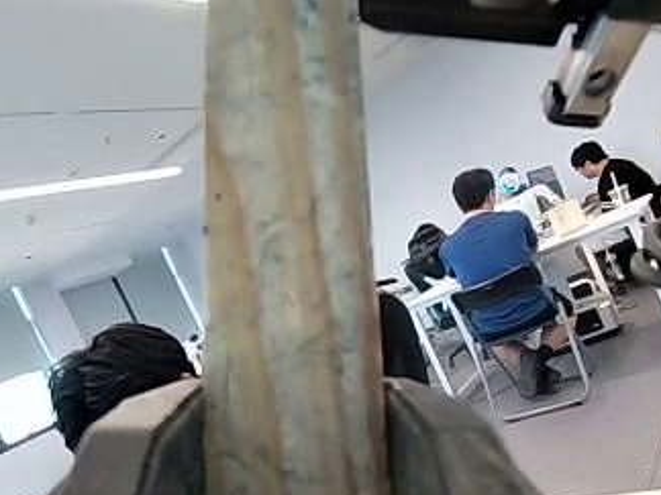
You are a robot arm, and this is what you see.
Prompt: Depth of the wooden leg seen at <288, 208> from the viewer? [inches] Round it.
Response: I'd estimate 4 in.

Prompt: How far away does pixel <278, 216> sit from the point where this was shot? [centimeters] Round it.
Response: 9 cm, roughly.

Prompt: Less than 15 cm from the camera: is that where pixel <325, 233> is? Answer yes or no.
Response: yes

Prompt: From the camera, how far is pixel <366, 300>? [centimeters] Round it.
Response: It's 9 cm away.

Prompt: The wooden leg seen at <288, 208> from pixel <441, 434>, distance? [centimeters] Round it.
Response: roughly 4 cm

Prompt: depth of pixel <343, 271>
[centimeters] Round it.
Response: It's about 9 cm away.

